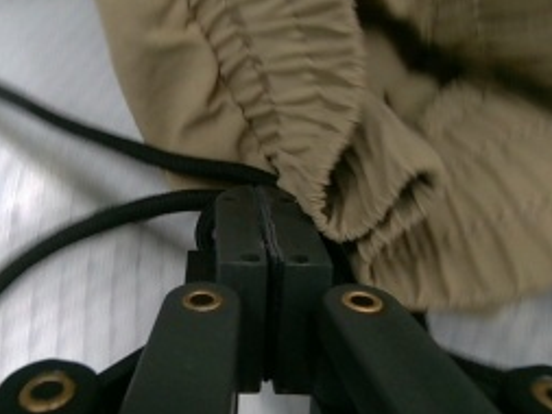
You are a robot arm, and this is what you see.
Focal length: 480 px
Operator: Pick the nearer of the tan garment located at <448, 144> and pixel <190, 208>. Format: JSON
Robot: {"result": "pixel <190, 208>"}
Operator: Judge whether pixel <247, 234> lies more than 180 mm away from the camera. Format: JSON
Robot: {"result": false}
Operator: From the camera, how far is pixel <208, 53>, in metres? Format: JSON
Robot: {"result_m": 0.121}
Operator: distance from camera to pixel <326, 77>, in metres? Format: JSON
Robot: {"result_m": 0.100}
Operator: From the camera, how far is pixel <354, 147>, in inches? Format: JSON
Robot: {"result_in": 4.0}
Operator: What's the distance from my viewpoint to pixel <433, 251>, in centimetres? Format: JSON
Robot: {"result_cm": 12.0}
